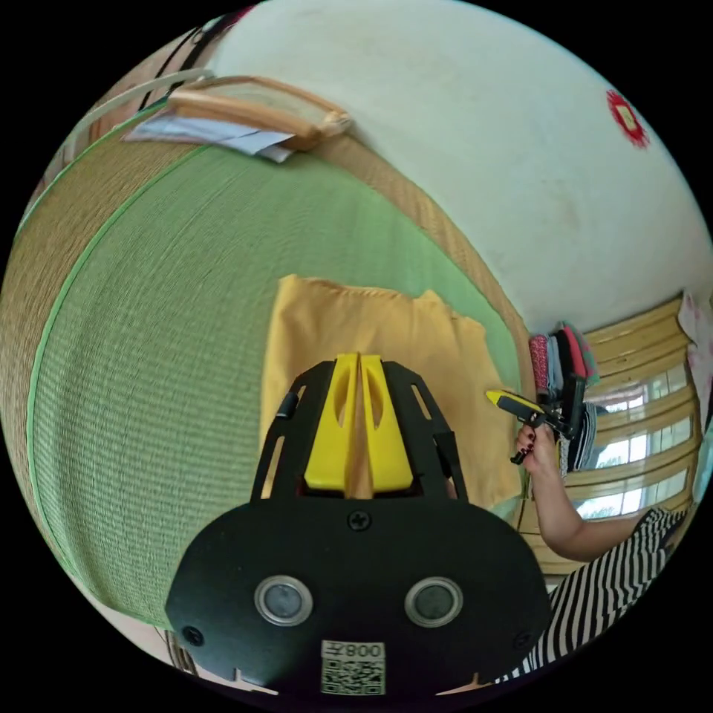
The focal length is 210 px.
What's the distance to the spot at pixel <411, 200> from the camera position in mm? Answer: 412 mm
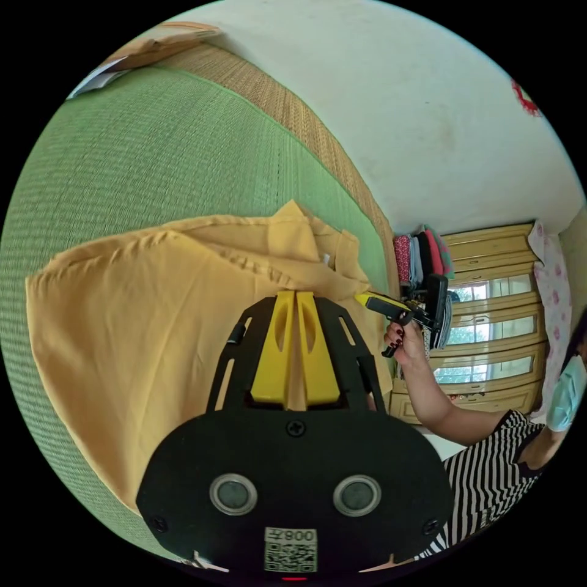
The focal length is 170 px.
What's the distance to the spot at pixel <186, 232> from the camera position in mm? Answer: 103 mm
